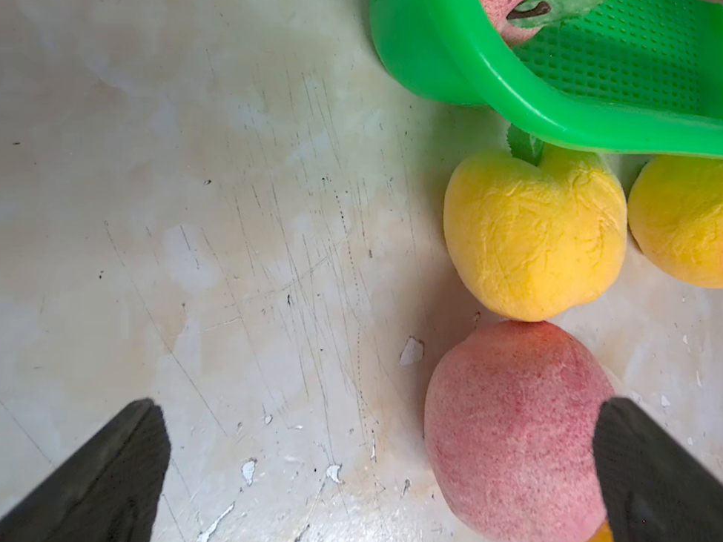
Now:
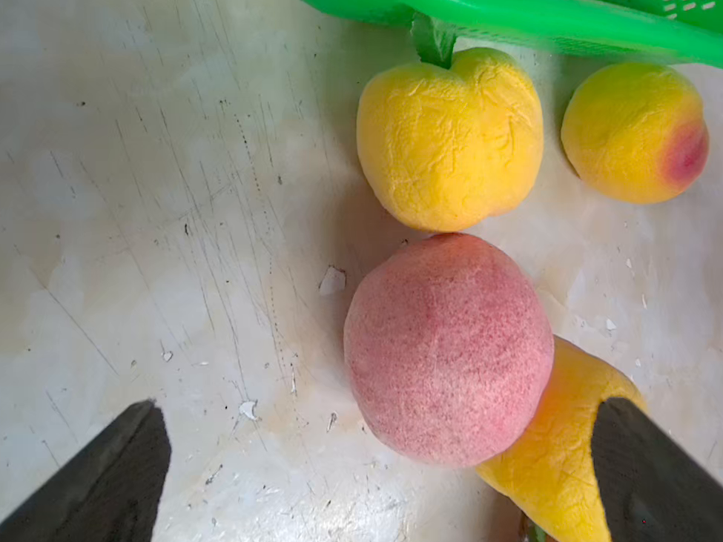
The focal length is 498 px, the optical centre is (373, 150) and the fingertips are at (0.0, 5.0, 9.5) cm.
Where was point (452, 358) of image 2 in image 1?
[539, 455]
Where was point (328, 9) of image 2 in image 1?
[423, 93]
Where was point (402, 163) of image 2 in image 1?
[495, 257]
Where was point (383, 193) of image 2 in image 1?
[471, 278]
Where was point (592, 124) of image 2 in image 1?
[662, 208]
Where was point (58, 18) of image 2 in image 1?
[192, 102]
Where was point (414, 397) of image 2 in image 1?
[501, 487]
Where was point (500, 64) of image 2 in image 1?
[592, 169]
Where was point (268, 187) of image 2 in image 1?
[359, 260]
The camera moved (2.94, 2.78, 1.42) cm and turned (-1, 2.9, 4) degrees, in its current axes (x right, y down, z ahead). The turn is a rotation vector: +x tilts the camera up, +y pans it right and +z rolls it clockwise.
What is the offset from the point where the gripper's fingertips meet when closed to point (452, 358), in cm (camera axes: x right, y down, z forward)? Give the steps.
Match in image 1: (539, 455)
Lens distortion: small
Without the rotation = (539, 455) rotated by (1, -2.9, -4) degrees = (530, 427)
Shift in x = 530 - 452 = 78 px
Pixels from centre = 530 - 373 = 157 px
Depth = (focal length * move right - pixels from centre * move ahead) / shift = (498 * 2.94 - 157 * 1.42) / 78 = (1464.12 - 222.94) / 78 = 1241.18 / 78 = 15.9 cm
Right of the camera ≈ 2.5 cm
Down from the camera ≈ 6.2 cm
Offset = (right, down, depth) - fingertips = (2.5, 6.2, 15.9) - (0.0, 5.0, 9.5) = (2.5, 1.2, 6.4) cm
Would closing now pinch that exact spot? no
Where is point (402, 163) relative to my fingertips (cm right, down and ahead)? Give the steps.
Match in image 1: (495, 257)
Lens distortion: small, but non-square pixels can throw off triangulation
Depth by eye ≈ 18.1 cm
Right of the camera = (x - centre x) * depth / focal length = (402 - 373) * 18.1 / 498 = 1.1 cm
Down from the camera = (y - centre y) * depth / focal length = (163 - 150) * 18.1 / 498 = 0.5 cm
Offset = (right, down, depth) - fingertips = (1.1, 0.5, 18.1) - (0.0, 5.0, 9.5) = (1.1, -4.5, 8.6) cm
Would closing now pinch that exact spot? no
